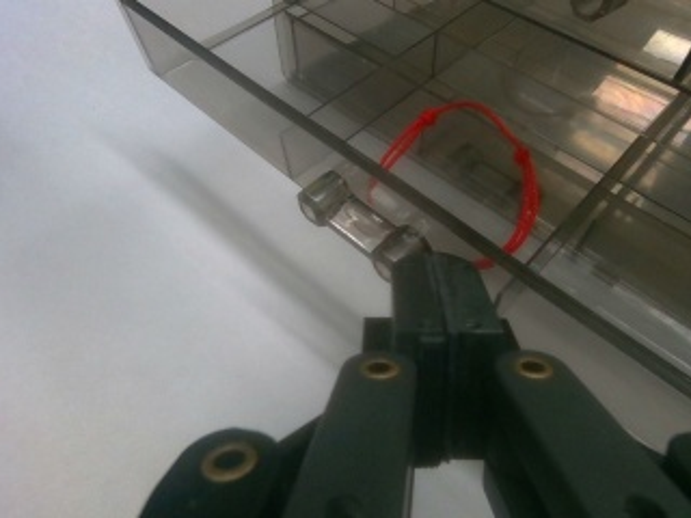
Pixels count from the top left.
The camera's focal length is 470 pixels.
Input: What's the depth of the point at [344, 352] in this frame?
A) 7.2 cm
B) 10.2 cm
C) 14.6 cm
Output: C
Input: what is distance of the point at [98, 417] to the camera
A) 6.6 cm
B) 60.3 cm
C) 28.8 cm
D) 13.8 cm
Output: D
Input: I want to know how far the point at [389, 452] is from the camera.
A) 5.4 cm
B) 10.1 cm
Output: A
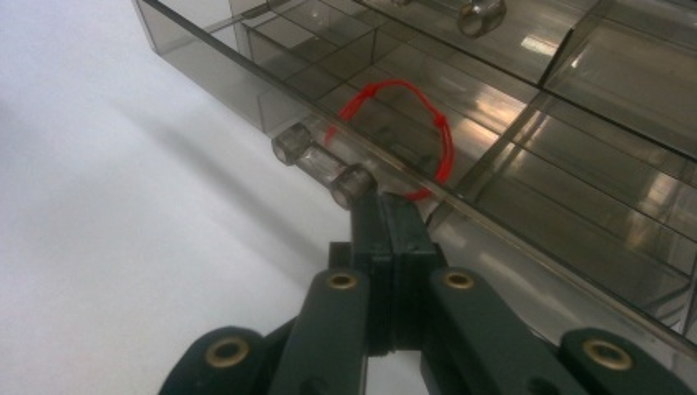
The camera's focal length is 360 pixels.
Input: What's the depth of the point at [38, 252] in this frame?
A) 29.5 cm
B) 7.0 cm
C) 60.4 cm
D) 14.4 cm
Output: D
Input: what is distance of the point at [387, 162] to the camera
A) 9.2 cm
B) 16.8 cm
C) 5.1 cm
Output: A
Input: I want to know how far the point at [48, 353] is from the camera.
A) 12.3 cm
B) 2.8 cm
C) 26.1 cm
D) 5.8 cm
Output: A
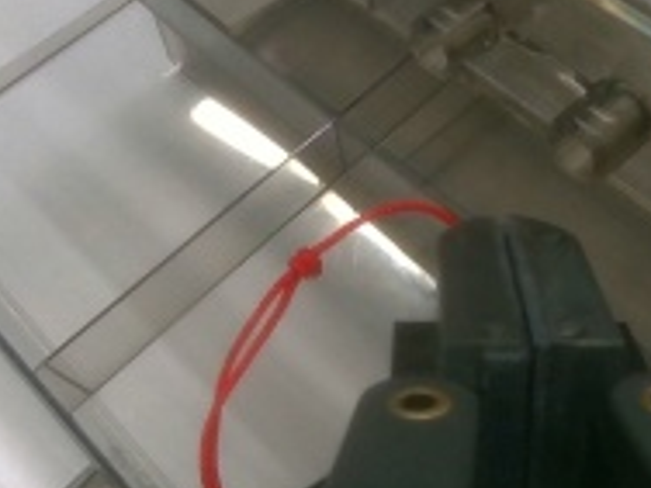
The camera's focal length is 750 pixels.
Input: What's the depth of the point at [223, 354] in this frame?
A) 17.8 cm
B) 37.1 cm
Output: A
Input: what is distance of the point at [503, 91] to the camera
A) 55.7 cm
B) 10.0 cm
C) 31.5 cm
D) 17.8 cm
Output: B
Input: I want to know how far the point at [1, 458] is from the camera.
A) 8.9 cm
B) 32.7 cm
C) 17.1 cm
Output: C
